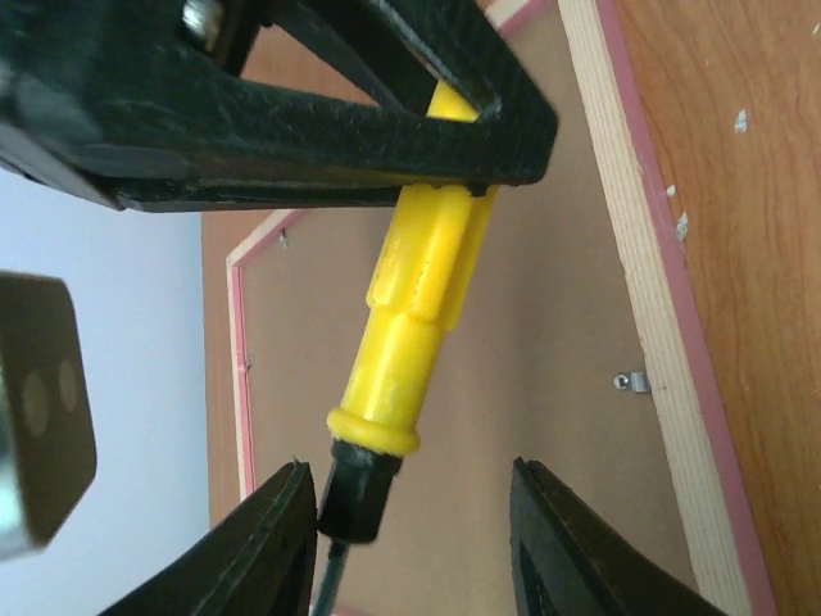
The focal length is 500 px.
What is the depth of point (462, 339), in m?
0.285
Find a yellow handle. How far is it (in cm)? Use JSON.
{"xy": [429, 256], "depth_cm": 9.5}
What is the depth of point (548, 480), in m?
0.081
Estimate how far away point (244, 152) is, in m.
0.066
